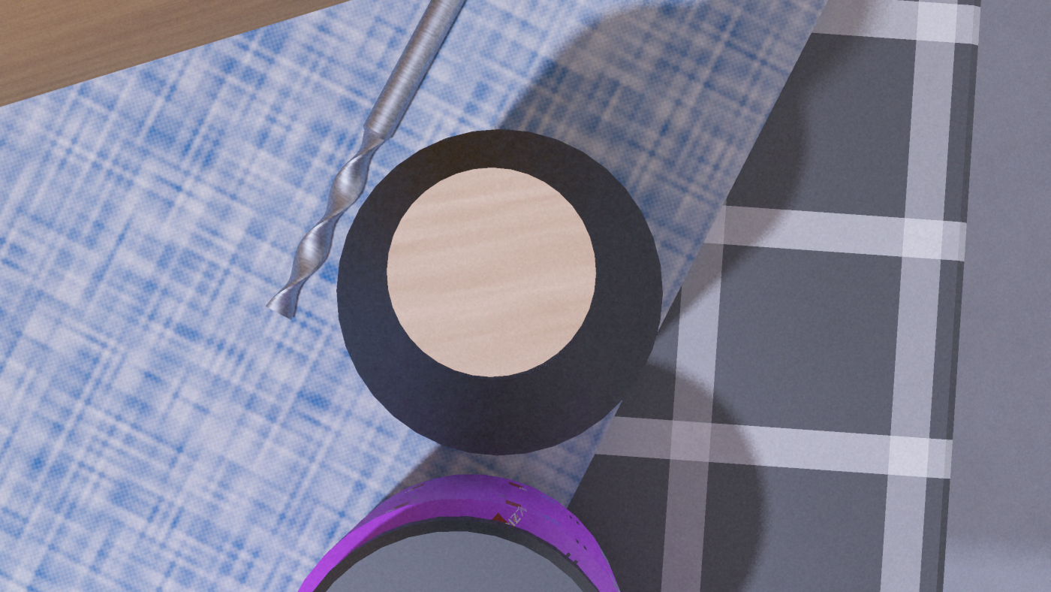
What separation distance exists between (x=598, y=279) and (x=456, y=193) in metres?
0.062

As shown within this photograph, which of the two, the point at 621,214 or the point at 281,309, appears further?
the point at 281,309

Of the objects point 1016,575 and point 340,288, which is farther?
point 1016,575

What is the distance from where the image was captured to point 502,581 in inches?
17.09

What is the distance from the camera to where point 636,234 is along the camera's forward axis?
41.6 centimetres

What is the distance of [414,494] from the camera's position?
49.5 cm

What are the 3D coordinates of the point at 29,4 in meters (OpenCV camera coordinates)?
(-0.099, -0.058, 0.461)

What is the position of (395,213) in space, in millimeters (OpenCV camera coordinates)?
(-23, -14, 403)

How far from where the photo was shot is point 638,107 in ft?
1.849

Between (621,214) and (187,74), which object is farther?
(187,74)

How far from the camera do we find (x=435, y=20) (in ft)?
1.828

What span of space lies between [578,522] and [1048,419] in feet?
3.330

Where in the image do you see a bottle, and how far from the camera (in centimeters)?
(499, 292), 33.1 centimeters

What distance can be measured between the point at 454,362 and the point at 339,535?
237mm

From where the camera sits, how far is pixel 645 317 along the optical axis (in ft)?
1.363

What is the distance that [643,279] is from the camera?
413 mm

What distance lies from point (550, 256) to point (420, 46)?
0.234m

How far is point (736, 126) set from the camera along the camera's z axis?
22.19 inches
